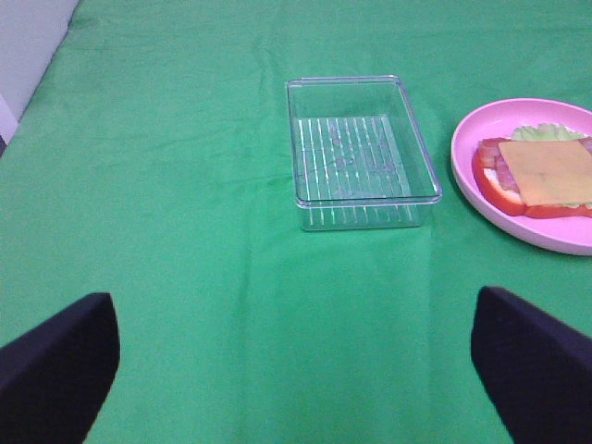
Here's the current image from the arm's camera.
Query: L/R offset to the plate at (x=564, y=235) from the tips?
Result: 260 millimetres right
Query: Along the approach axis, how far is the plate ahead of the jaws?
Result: approx. 292 millimetres
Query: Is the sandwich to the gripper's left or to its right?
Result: right
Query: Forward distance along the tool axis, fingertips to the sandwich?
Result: approx. 335 millimetres
